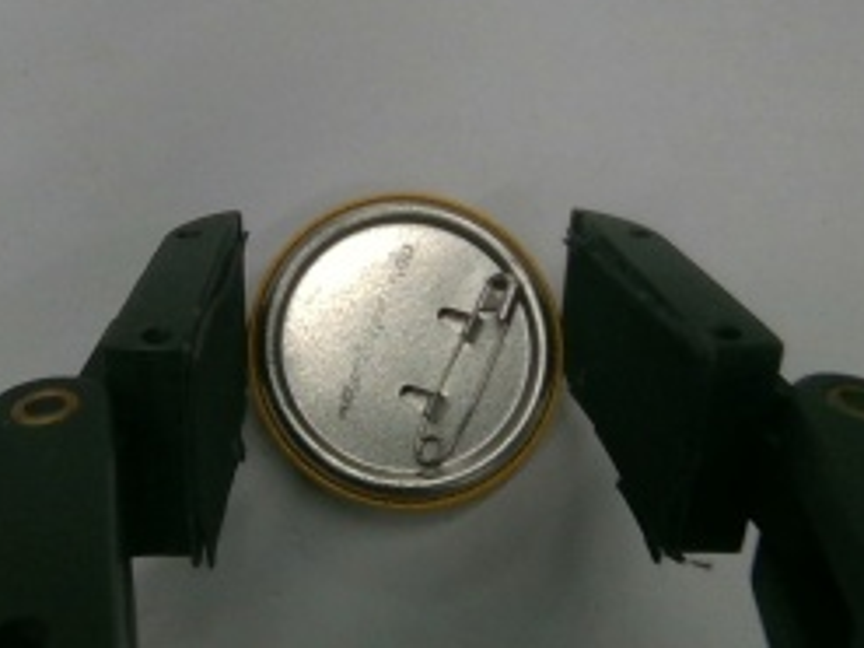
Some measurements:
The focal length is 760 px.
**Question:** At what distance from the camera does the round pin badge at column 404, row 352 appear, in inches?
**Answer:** 3.7 inches from the camera.

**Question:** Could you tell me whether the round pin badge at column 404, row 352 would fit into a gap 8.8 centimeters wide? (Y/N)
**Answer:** Y

